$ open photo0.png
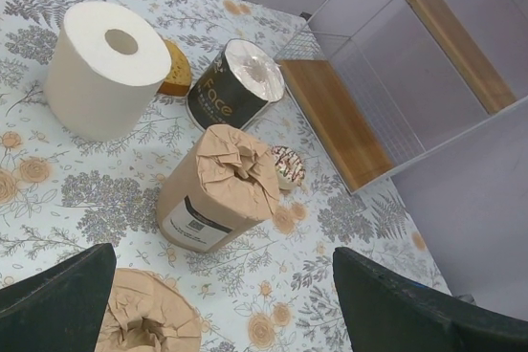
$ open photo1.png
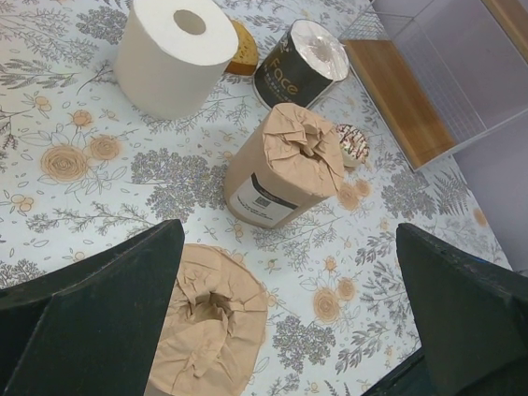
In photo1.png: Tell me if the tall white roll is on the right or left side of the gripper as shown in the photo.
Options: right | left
left
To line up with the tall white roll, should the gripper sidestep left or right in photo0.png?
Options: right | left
left
